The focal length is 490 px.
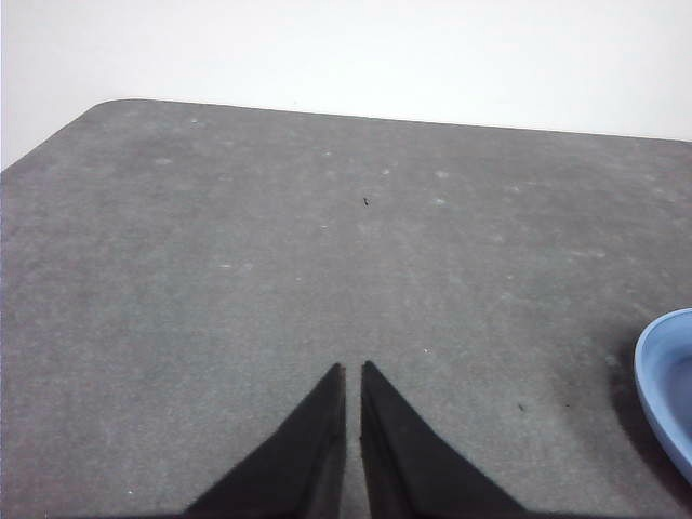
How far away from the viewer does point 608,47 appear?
67.6 centimetres

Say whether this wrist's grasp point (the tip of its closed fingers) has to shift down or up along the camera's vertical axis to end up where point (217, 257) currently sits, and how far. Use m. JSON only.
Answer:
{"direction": "up", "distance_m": 0.031}

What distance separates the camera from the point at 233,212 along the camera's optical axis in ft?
1.436

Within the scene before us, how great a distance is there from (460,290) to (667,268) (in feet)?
0.652

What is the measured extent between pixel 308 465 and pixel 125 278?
0.307 m

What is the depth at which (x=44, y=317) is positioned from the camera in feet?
0.997

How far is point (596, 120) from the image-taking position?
28.98 inches

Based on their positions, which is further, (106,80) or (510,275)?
(106,80)

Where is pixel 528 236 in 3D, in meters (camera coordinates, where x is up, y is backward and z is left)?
(0.022, -0.450, -0.159)

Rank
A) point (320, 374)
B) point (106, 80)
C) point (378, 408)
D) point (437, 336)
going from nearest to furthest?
point (378, 408), point (320, 374), point (437, 336), point (106, 80)

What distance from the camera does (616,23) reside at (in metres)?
0.660

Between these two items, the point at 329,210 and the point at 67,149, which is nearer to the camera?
the point at 329,210

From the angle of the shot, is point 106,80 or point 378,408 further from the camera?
point 106,80

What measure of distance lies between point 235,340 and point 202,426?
2.52 inches

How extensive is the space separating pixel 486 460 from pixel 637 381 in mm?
95

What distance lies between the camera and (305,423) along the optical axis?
9.1cm

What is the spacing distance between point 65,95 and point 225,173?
33.8 cm

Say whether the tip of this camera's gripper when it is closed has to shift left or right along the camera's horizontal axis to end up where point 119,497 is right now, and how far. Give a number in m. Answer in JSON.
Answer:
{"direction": "left", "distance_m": 0.103}

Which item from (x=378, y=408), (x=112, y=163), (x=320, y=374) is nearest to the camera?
(x=378, y=408)

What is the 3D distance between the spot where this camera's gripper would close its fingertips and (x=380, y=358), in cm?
18.0

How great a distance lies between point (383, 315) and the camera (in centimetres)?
33.6

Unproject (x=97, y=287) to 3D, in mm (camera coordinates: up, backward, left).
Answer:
(-18, -333, 173)

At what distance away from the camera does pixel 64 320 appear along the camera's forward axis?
0.996ft

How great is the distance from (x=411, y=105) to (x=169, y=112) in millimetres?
333

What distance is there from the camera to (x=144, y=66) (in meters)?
0.659

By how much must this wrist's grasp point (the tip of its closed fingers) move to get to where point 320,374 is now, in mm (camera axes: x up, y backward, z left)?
(-37, -161, 20)

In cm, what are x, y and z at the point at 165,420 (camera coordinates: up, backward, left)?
(-8.1, -25.0, 9.5)
